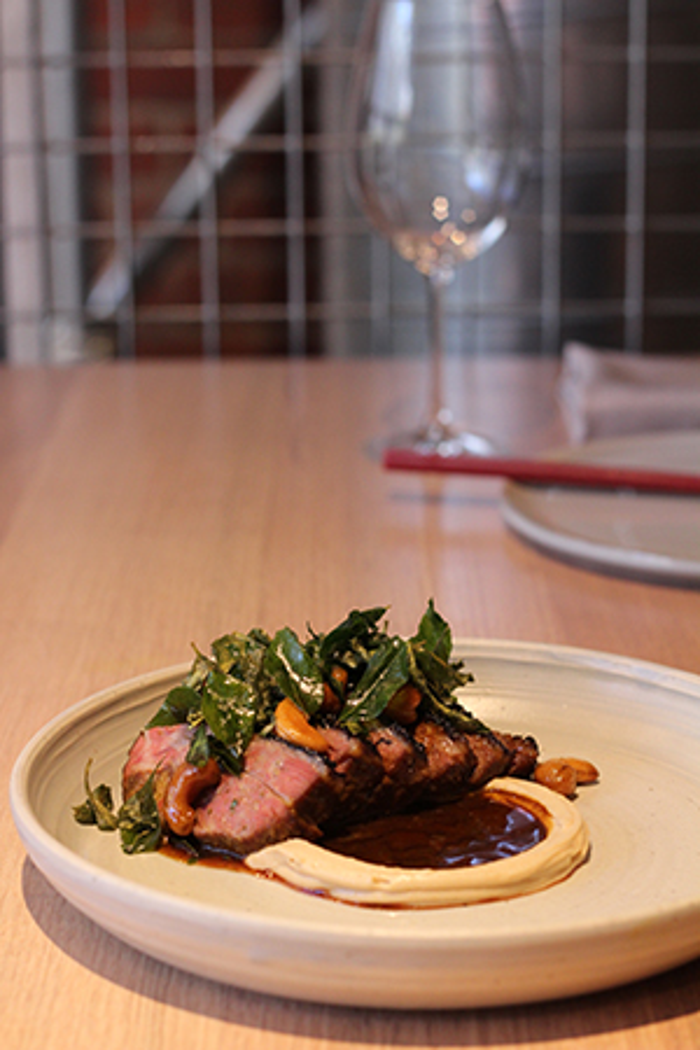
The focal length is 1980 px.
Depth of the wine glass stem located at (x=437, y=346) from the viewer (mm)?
1298 millimeters
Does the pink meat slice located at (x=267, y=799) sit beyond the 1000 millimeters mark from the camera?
No
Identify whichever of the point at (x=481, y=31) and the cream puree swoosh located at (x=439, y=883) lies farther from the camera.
The point at (x=481, y=31)
